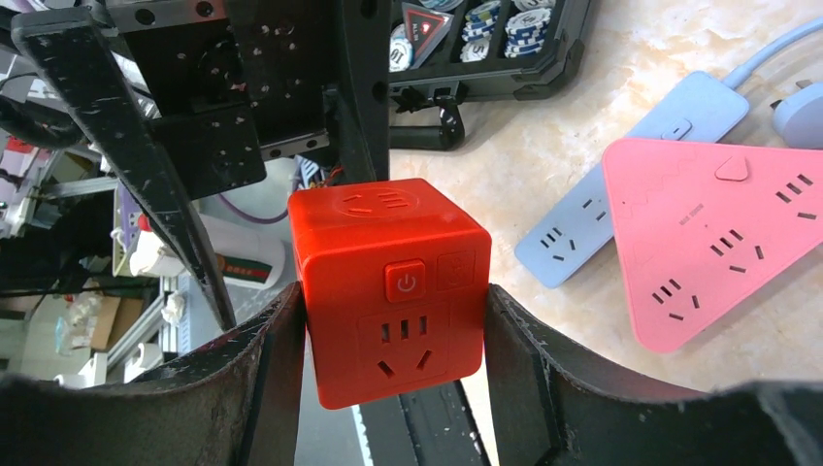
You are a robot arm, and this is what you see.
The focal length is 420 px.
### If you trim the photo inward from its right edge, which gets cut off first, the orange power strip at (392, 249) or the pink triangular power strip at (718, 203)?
the pink triangular power strip

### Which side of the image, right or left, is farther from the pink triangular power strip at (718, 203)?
left

